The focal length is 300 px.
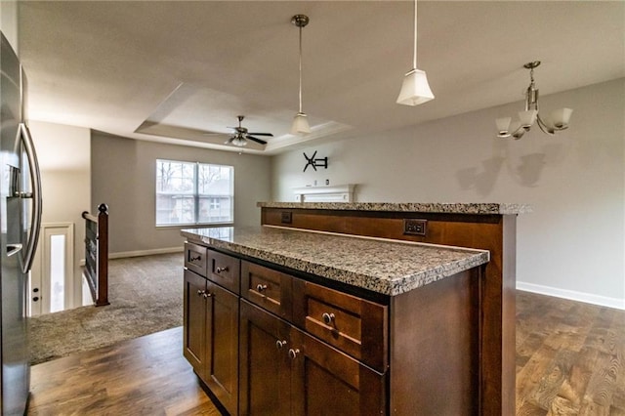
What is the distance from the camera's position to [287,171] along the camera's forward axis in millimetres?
7770

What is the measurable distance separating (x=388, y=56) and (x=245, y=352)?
266cm

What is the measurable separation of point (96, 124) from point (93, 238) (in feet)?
7.11

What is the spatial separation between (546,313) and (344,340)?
3.23 meters

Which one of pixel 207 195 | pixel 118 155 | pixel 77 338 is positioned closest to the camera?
pixel 77 338

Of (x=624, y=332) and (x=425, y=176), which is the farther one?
(x=425, y=176)

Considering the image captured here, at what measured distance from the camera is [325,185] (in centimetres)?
671

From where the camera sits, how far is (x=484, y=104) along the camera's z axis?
406 centimetres

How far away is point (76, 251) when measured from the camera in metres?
5.02

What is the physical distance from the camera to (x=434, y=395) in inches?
38.4

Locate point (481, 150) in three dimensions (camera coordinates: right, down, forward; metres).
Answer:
(2.40, -0.81, 4.25)

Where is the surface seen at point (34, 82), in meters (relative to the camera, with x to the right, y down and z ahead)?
(-2.97, -1.34, 3.20)

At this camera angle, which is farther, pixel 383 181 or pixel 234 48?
pixel 383 181

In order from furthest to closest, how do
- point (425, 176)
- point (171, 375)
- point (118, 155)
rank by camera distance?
point (118, 155) → point (425, 176) → point (171, 375)

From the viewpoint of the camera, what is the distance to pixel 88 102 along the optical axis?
381cm

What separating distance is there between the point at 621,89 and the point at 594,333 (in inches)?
104

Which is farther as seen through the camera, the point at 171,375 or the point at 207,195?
the point at 207,195

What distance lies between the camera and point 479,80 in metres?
3.26

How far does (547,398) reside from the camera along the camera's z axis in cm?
172

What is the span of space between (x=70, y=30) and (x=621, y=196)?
5415 millimetres

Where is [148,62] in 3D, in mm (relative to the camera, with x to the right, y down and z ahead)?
(-1531, -1358, 2809)

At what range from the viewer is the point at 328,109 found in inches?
170

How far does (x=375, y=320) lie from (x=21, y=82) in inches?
76.6
